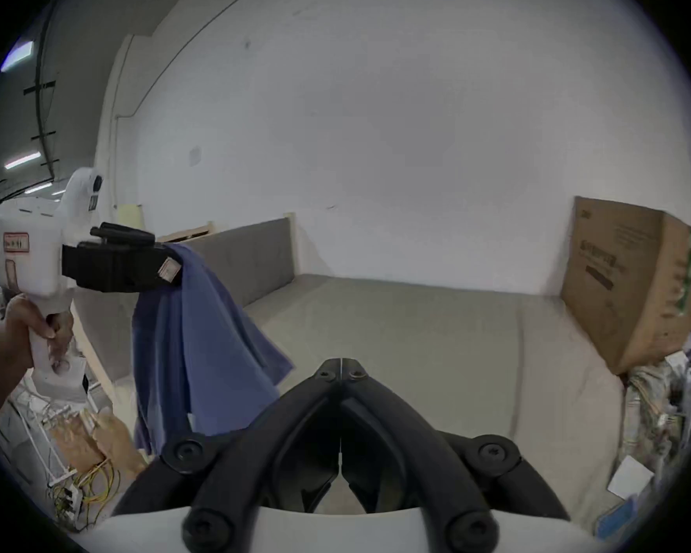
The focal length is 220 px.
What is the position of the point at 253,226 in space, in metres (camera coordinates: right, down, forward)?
(-0.443, -0.236, 0.990)

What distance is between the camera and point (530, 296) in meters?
0.82

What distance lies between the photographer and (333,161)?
41.40 inches

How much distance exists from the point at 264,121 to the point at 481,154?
126.3 cm

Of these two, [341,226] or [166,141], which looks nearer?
[341,226]

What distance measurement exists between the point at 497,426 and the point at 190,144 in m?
2.65

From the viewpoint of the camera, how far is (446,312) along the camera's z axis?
2.634 feet

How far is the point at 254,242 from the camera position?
3.284 feet

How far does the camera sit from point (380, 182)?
3.263 ft

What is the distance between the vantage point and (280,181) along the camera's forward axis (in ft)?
4.03

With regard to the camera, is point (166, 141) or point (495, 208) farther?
point (166, 141)

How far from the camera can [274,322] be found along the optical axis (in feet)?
2.69

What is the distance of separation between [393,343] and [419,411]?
26.4 cm

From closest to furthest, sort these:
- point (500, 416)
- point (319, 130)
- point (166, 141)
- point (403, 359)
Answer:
1. point (500, 416)
2. point (403, 359)
3. point (319, 130)
4. point (166, 141)

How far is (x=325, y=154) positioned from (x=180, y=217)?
1.86 meters

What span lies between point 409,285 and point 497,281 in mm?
440

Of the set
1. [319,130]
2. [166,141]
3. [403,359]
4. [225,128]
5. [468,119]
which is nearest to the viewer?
[403,359]

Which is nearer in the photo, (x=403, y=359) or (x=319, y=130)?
(x=403, y=359)

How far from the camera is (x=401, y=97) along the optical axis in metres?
0.79

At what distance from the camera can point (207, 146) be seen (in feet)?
4.64

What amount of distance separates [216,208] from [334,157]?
1.14 meters

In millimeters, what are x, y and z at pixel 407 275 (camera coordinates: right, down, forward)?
(312, -5, 1098)

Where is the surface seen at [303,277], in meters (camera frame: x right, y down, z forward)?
(-0.252, 0.008, 1.304)
